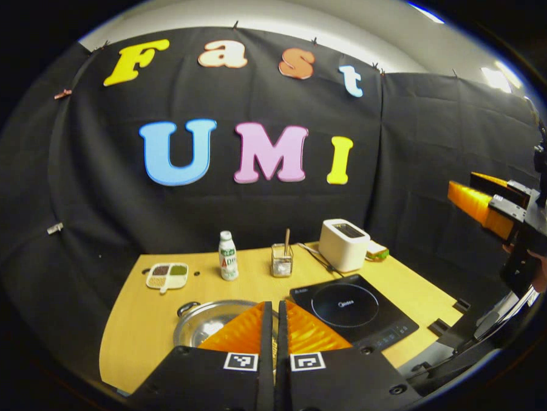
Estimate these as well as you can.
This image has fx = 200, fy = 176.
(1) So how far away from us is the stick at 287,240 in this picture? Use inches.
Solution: about 28.8 in
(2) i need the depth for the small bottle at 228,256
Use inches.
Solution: about 24.8 in
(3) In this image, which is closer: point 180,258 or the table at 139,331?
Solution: the table at 139,331
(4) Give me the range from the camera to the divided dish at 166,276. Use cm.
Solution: about 61.0 cm
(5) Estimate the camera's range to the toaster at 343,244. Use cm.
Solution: about 67.4 cm
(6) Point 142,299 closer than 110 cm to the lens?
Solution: yep
